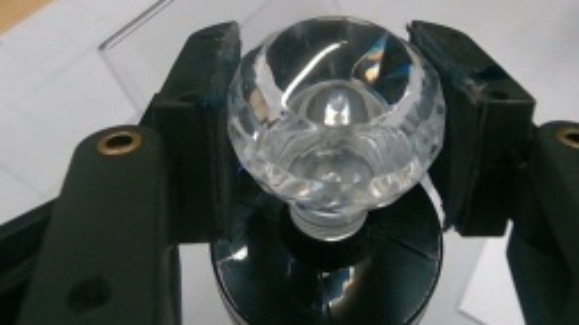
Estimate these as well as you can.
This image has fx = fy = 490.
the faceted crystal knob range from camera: 9.1 cm.
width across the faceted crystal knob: 4.0 cm.
